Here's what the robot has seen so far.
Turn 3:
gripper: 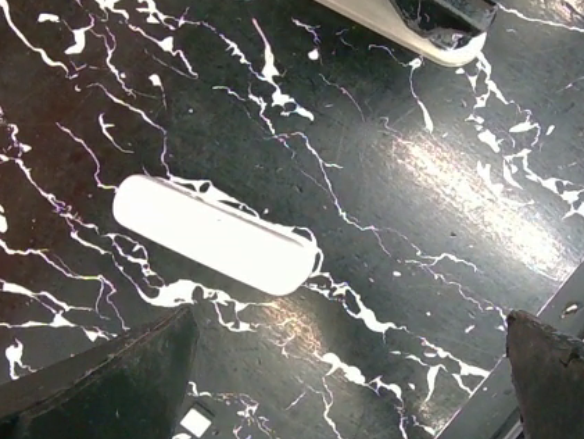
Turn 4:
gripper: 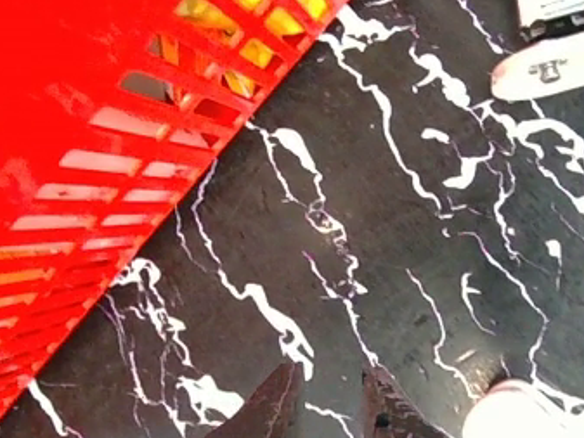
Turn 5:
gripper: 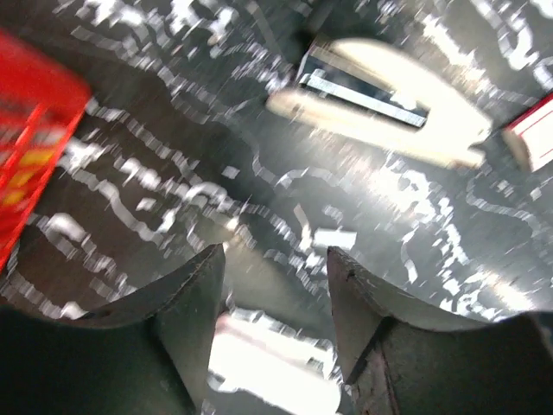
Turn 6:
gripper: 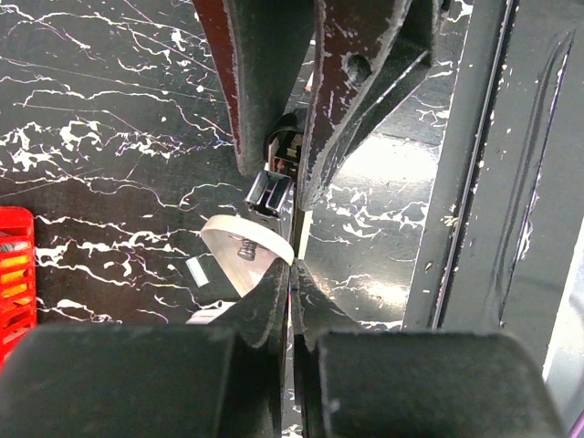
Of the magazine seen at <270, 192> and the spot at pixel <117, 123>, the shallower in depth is the magazine seen at <270, 192>.
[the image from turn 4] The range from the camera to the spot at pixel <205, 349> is 33.0 cm.
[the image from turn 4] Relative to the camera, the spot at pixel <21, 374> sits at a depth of 34.3 cm.
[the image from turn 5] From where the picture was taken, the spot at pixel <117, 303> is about 8.4 cm away.
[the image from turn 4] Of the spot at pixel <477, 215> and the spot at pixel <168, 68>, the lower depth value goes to the spot at pixel <168, 68>.
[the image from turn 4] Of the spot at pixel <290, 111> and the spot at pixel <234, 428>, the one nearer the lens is the spot at pixel <234, 428>.
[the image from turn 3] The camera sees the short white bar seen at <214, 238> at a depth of 27.1 cm.
